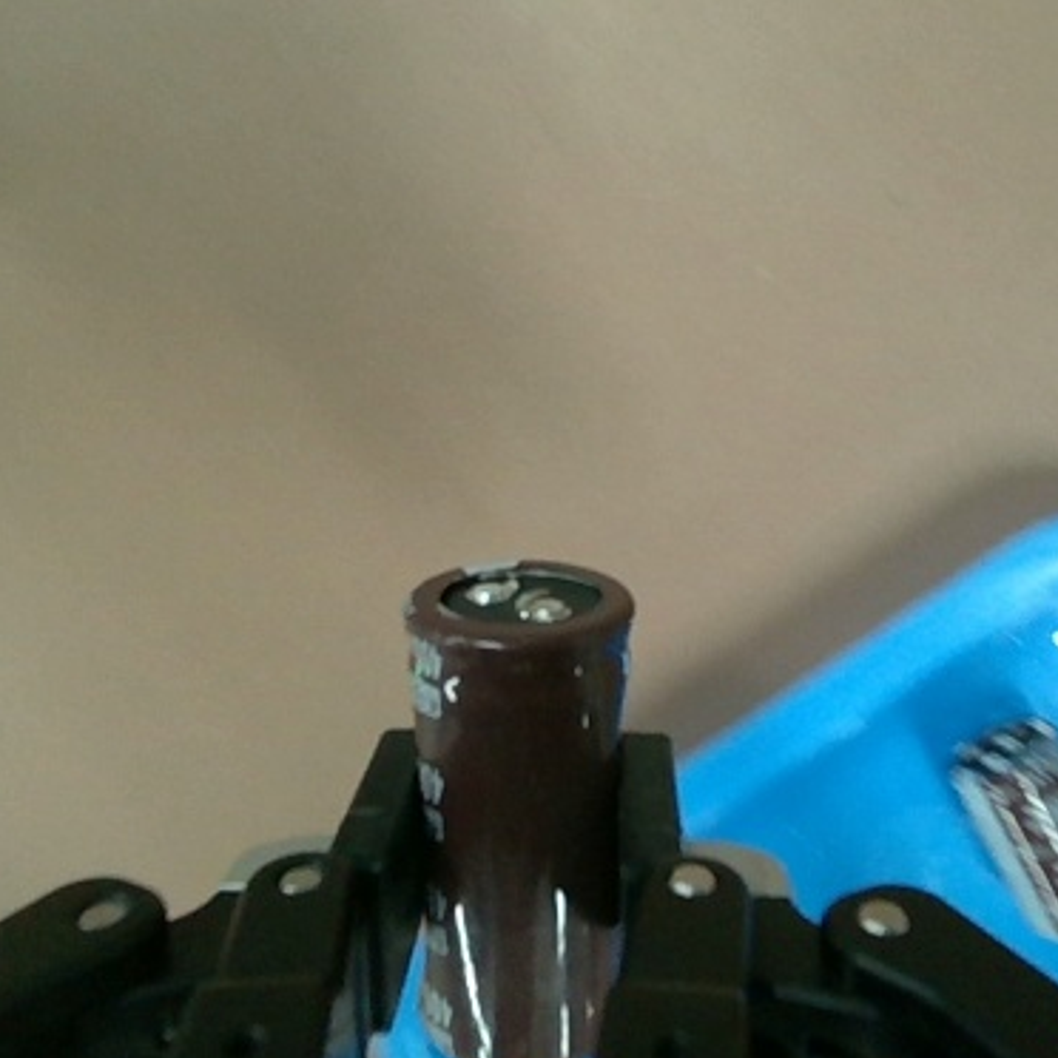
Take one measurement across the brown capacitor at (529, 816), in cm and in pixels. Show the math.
Actual size ≈ 2.3 cm
Edges: (428, 816), (610, 816)
Size in pixels = 610 − 428 = 182 px
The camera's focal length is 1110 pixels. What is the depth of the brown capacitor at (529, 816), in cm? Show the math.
Distance from the camera = focal length × actual size / size in pixels = 1110 × 2.3 / 182 = 14.0 cm
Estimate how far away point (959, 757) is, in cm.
29.6
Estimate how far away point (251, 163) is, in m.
0.327
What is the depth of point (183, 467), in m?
0.337
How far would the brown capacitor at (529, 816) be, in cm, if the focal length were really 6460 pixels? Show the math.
Distance from the camera = focal length × actual size / size in pixels = 6460 × 2.3 / 182 = 81.6 cm
